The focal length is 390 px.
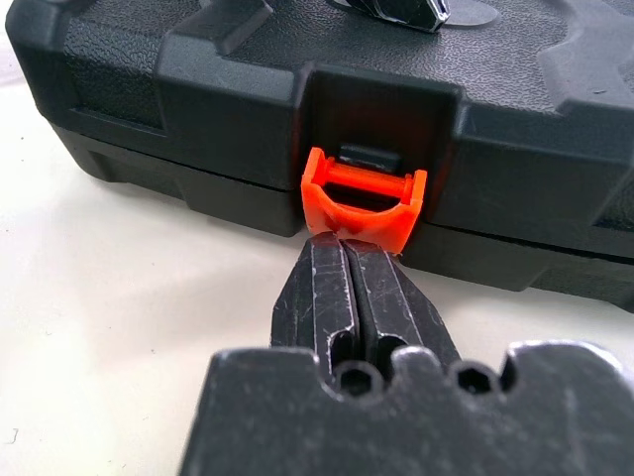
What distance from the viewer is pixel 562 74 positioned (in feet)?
0.31

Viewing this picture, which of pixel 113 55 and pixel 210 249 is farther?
pixel 210 249

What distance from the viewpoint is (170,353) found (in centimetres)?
11.3

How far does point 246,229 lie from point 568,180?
0.322 feet

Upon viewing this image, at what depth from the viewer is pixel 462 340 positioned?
0.368 feet

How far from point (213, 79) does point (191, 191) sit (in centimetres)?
4.3

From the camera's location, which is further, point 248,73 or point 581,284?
point 581,284

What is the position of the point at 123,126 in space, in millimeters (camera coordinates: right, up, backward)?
(-53, 30, -109)

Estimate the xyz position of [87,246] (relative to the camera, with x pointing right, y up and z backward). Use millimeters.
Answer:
(-80, -4, -137)

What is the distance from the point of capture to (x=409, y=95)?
8.7 cm

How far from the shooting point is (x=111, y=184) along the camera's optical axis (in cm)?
15.6

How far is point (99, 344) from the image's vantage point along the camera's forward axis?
4.49 inches

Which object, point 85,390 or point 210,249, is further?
point 210,249

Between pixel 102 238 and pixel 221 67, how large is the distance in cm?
8.2

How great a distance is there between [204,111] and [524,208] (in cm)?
8.0

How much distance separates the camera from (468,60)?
9.9 centimetres

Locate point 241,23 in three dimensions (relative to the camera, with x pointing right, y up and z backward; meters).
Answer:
(-0.019, 0.055, -0.102)

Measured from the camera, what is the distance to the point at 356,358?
62mm

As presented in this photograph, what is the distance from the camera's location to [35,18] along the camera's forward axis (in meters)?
0.10

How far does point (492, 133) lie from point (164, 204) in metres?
0.12

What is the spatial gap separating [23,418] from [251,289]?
6.8cm
